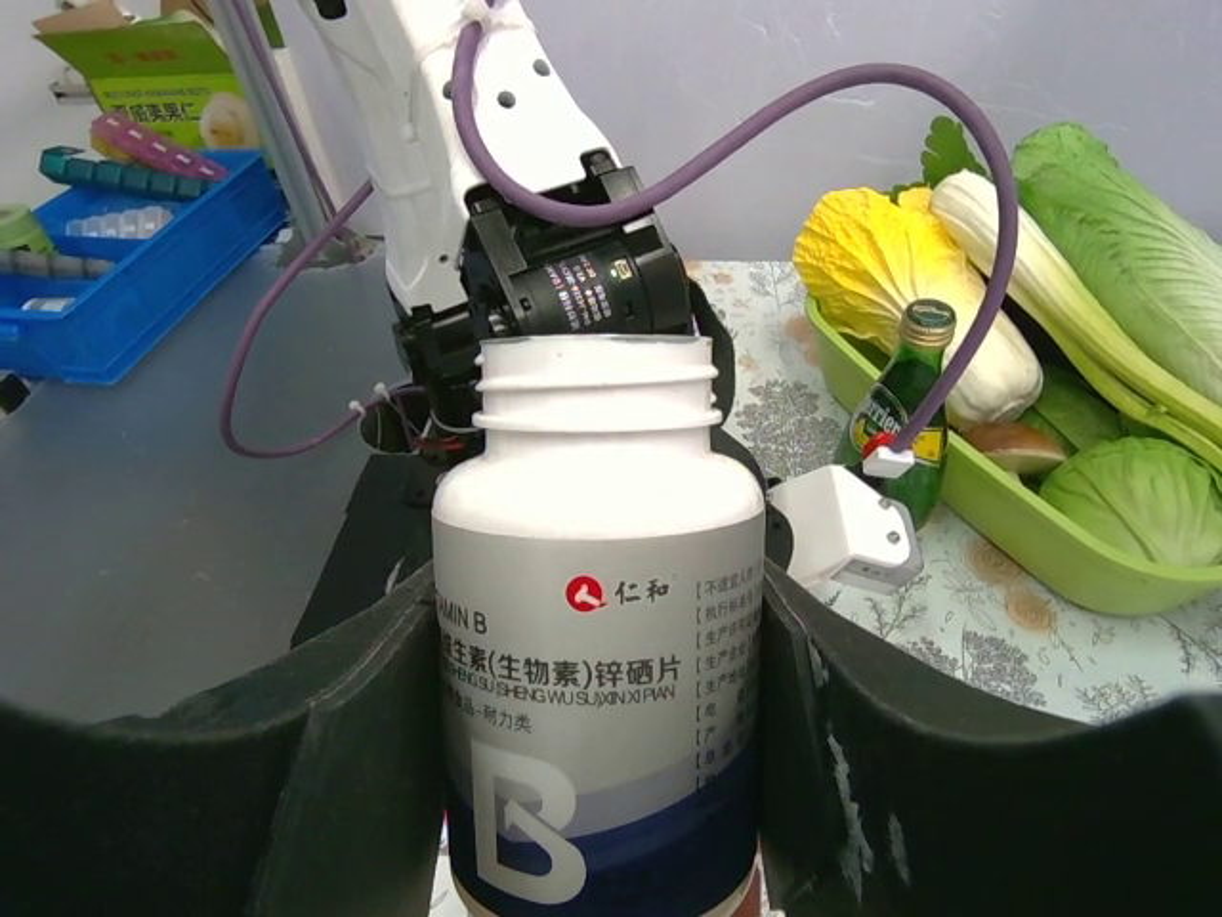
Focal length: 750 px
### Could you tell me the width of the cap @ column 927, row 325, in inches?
1.0 inches

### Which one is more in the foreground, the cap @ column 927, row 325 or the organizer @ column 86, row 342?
Going with the cap.

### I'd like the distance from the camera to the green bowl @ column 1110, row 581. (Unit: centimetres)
42.4 centimetres.

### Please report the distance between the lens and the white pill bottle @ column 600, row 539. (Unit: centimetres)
The depth is 9.2 centimetres.

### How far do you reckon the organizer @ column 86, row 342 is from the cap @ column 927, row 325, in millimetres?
About 697 millimetres.

